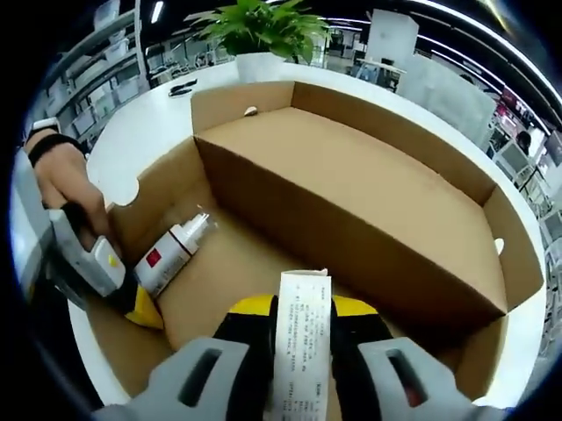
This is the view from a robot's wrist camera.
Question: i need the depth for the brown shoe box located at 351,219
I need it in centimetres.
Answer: 9.3

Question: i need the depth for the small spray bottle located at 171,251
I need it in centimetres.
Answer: 13.7

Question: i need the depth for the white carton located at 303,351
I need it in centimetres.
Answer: 7.0

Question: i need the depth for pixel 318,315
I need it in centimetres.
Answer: 8.3

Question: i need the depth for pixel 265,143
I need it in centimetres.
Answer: 13.3

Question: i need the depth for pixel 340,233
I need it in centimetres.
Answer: 10.6

